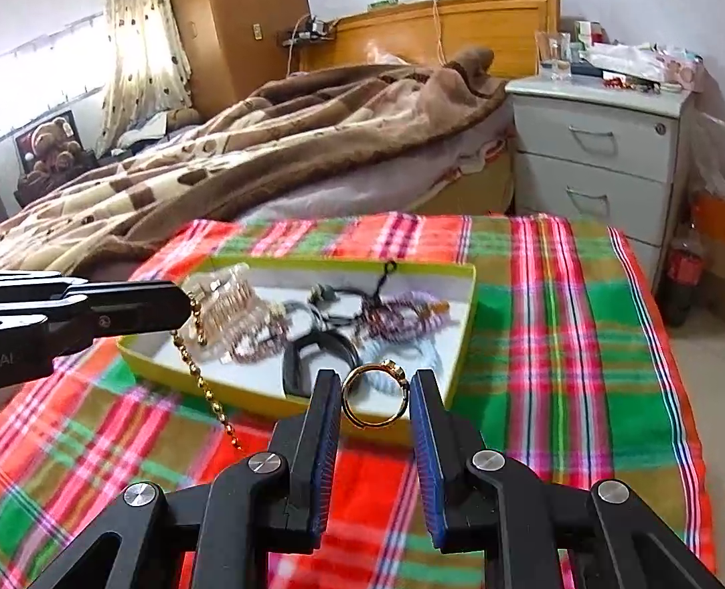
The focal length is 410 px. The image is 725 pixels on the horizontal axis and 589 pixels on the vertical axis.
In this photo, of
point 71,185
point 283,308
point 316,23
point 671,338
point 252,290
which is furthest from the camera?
point 316,23

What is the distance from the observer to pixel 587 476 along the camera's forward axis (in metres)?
0.19

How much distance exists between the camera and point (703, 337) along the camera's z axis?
0.79 m

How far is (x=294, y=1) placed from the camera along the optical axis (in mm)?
1809

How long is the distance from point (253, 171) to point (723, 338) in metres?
1.19

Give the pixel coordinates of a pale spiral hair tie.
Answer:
[378,381]

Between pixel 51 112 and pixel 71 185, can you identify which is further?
pixel 51 112

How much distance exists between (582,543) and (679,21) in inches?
52.16

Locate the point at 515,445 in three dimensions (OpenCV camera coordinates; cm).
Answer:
(8.8, 8.8, 21.6)

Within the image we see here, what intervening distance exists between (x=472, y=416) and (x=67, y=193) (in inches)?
66.07

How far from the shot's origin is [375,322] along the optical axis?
1.021ft

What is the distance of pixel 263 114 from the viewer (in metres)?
1.31

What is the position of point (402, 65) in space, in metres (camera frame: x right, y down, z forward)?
(0.137, -0.793, 1.272)

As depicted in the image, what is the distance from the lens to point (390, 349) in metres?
0.30

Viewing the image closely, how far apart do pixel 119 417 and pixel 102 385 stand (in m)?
0.06

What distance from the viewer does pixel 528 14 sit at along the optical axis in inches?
38.34

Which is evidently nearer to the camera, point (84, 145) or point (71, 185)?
point (71, 185)

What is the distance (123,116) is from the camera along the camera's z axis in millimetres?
2102

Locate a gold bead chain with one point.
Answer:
(197, 371)
